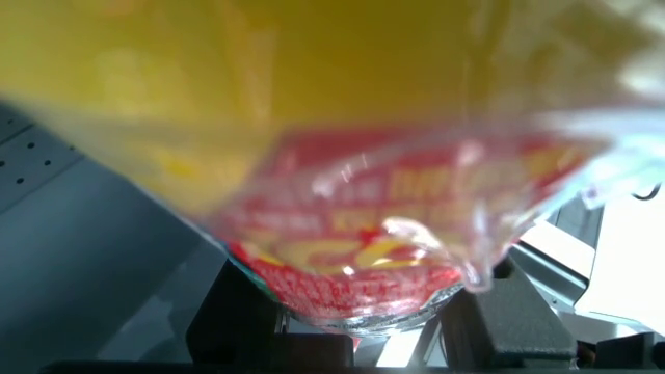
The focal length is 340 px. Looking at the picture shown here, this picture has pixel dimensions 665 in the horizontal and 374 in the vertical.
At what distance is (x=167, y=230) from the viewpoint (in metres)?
0.309

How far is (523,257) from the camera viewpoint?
1.425ft
